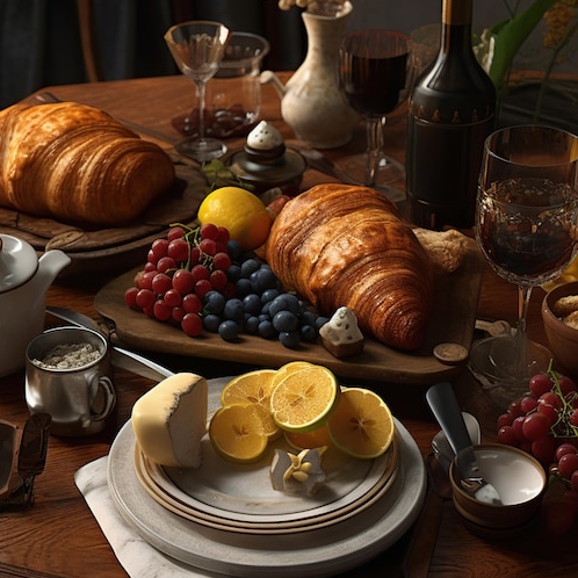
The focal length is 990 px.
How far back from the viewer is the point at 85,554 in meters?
1.06

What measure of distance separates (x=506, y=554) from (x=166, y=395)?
40 cm

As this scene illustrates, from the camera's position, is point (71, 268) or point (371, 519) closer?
point (371, 519)

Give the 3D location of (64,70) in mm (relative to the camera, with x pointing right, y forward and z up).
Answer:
(-751, 3285, 732)

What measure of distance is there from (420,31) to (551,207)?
793 millimetres

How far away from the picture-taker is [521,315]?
1.30 meters

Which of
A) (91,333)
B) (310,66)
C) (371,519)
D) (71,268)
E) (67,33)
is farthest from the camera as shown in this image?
(67,33)

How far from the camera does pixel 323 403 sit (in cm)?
111

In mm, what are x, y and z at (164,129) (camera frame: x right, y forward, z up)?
(-263, 2078, 337)

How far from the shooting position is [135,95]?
2258 millimetres

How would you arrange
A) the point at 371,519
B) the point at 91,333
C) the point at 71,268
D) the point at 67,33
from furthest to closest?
1. the point at 67,33
2. the point at 71,268
3. the point at 91,333
4. the point at 371,519

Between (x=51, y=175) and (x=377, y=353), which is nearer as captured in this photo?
(x=377, y=353)

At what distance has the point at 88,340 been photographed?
127cm

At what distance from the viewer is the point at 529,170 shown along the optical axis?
1.23 metres

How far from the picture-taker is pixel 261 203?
5.16ft

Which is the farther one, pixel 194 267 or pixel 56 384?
pixel 194 267

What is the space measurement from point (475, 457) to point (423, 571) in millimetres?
156

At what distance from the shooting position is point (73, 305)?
151 centimetres

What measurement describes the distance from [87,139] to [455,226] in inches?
25.1

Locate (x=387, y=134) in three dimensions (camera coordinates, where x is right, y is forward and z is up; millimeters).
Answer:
(206, 2080, 325)

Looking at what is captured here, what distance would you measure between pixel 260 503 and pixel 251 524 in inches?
1.7

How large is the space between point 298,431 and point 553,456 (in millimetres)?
297

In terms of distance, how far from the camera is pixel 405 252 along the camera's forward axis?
1392 mm
